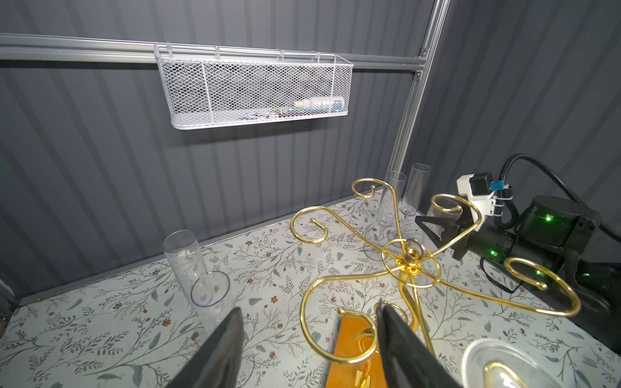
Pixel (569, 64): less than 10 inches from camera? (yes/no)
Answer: no
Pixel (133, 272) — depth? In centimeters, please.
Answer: Roughly 55.5 centimeters.
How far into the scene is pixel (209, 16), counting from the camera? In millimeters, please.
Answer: Roughly 431 millimeters from the viewpoint.
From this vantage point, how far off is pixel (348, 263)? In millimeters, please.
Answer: Roughly 619 millimeters.
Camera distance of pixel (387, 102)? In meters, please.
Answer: 0.773 meters from the camera.
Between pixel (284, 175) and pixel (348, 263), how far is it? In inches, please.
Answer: Roughly 12.7 inches in a straight line.
